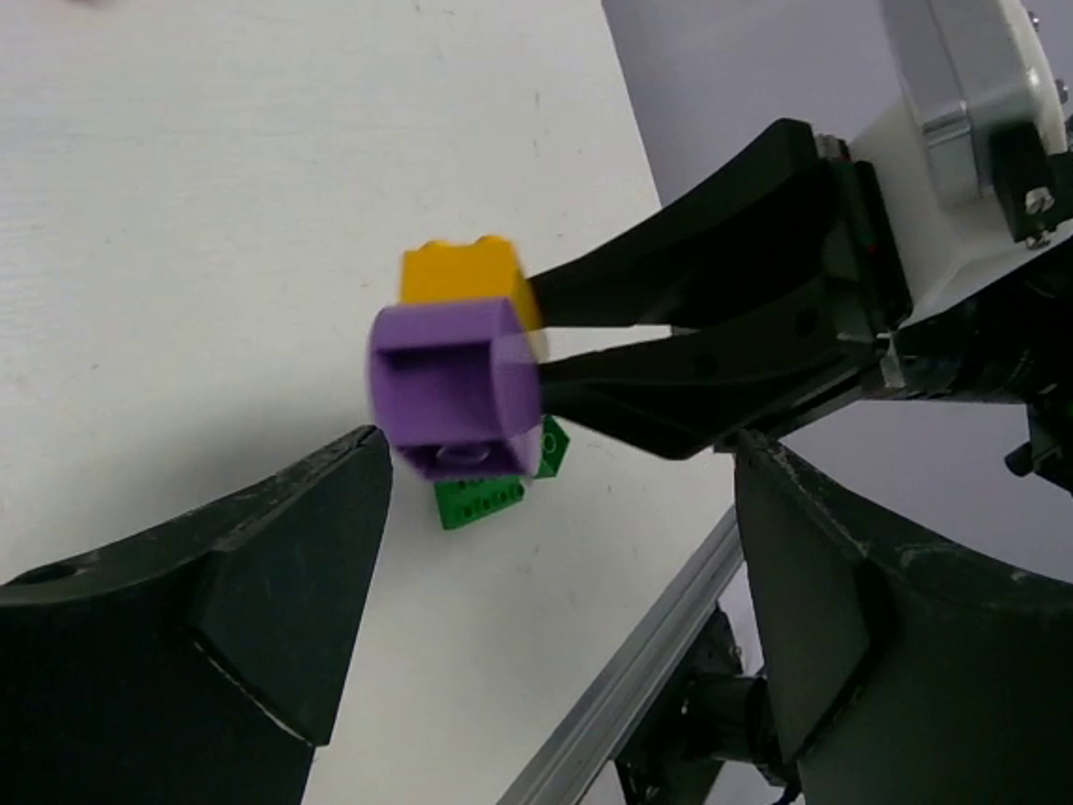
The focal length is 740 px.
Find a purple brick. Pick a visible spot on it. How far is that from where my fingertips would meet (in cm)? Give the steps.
Where the fingertips would meet: at (558, 445), depth ~ 14.9 cm
Purple brick: at (455, 384), depth ~ 17.7 cm
Ahead = object depth - fingertip depth = 17.7 - 14.9 = 2.8 cm
Right of the fingertips ~ -2.6 cm
Down from the fingertips ~ -1.1 cm
Distance = sqrt(ahead**2 + right**2 + down**2) = sqrt(2.8**2 + (-2.6)**2 + (-1.1)**2) = 4.0 cm
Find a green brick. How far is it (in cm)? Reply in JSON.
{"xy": [463, 500], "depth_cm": 42.0}
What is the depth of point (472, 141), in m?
0.498
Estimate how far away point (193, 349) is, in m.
0.314
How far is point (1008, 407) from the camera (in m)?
0.679
